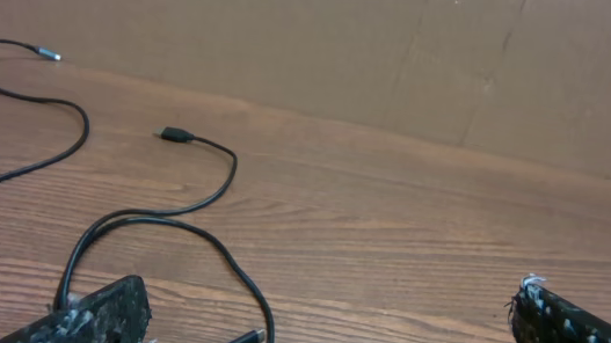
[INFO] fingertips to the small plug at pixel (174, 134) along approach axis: 0.349 m.
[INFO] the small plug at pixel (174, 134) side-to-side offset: 0.194 m to the left.
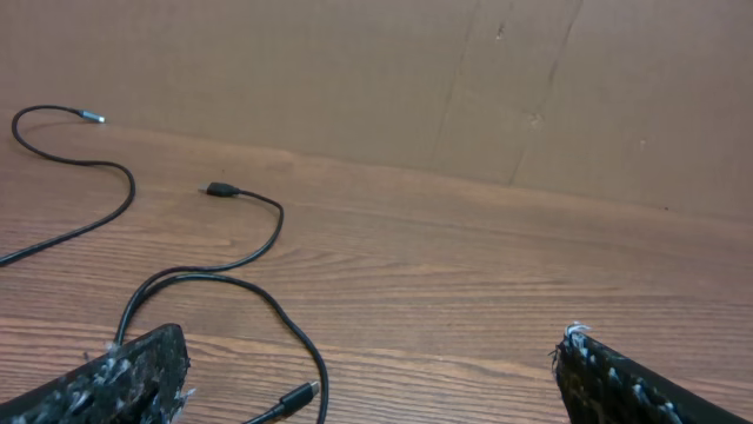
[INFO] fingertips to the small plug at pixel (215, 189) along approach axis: 0.349 m.
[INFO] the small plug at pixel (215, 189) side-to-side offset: 0.193 m to the left.
